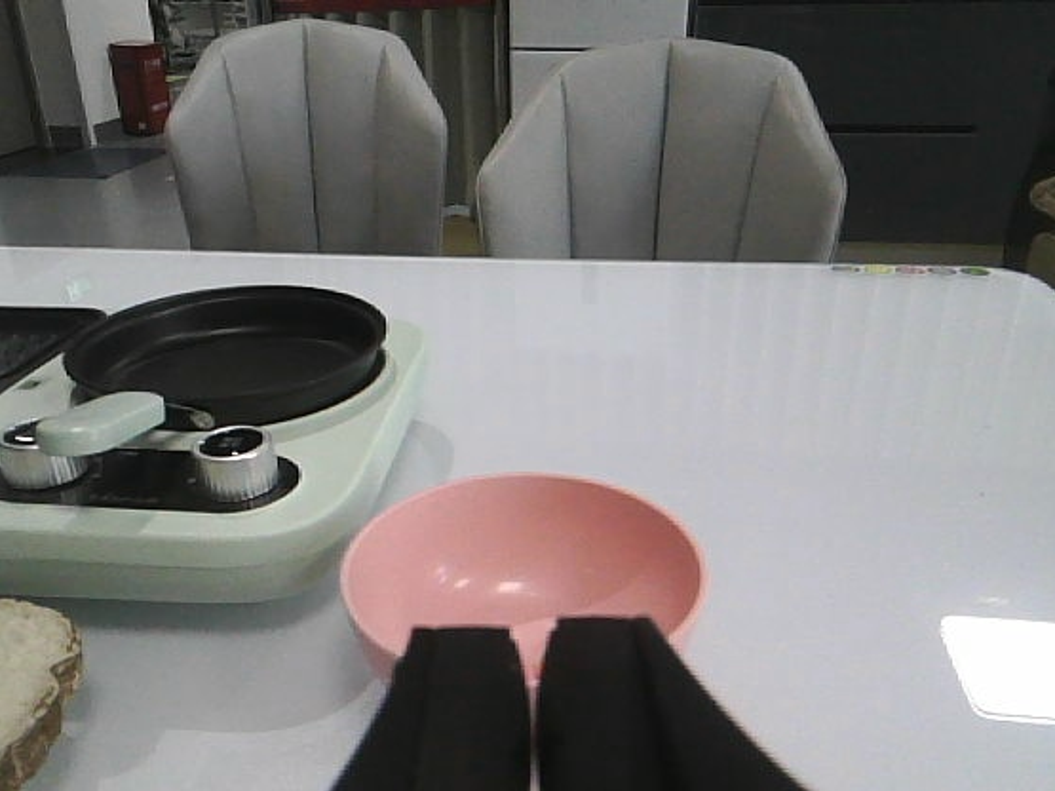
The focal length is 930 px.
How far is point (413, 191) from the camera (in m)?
1.680
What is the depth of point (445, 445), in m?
0.550
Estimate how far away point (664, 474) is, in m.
0.517
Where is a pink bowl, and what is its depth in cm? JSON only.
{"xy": [517, 552], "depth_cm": 39.7}
